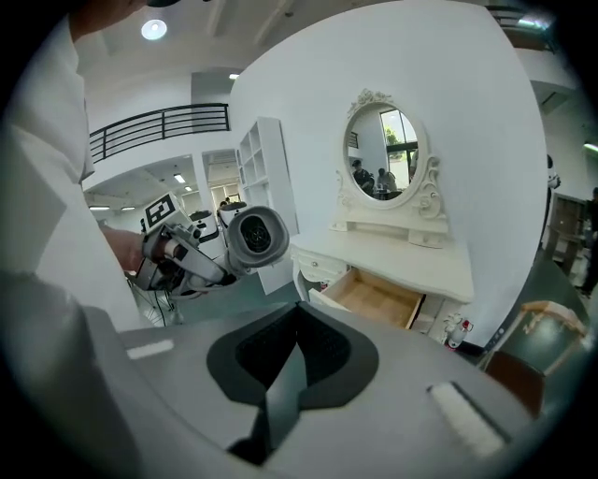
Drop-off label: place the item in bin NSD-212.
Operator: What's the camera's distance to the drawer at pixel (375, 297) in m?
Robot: 0.520 metres.
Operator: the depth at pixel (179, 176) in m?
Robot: 3.333 metres.
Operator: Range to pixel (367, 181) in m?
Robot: 0.840 metres.
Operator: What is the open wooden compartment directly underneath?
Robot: the white vanity's top
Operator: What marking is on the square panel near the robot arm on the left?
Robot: It has a bold black-and-white blocky pattern, like a fiducial marker.
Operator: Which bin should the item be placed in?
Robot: The item should be placed in bin NSD-212.
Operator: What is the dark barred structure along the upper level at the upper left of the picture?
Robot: a black railing
